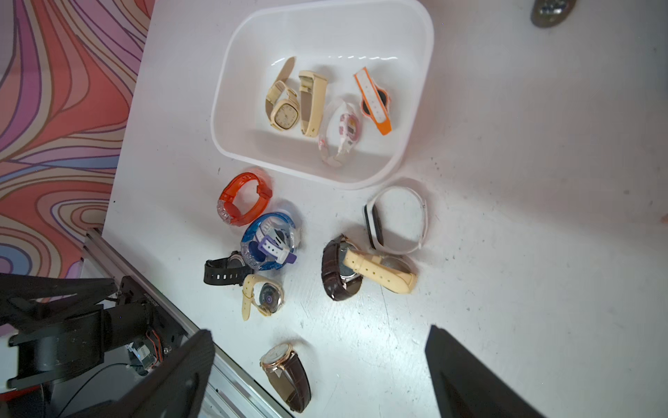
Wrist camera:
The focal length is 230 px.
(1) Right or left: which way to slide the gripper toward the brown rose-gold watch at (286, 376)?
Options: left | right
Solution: left
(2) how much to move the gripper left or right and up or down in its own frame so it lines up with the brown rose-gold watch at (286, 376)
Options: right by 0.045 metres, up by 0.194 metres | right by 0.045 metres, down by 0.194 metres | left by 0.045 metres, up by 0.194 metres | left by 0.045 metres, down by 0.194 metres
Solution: left by 0.045 metres, down by 0.194 metres
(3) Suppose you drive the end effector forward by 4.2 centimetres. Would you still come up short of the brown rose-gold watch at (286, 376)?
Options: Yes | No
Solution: Yes
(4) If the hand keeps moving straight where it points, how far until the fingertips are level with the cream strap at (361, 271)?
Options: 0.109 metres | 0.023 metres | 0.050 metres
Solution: 0.109 metres
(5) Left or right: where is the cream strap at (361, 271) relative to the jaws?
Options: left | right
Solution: right
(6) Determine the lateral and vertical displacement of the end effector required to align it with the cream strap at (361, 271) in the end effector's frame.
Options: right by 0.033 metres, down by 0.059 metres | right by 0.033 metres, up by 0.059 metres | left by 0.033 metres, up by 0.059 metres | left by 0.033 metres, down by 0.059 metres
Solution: right by 0.033 metres, down by 0.059 metres
